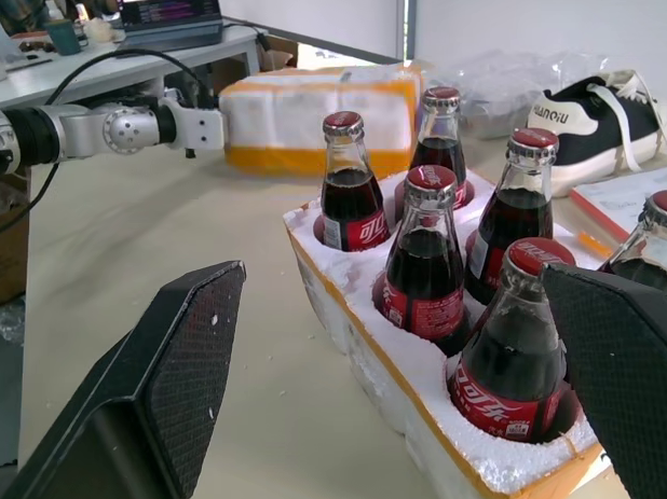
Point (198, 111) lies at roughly 0.53 m from the camera.
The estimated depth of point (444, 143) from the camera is 0.33 m.
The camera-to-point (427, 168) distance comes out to 0.23 m.
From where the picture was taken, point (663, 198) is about 0.19 m away.
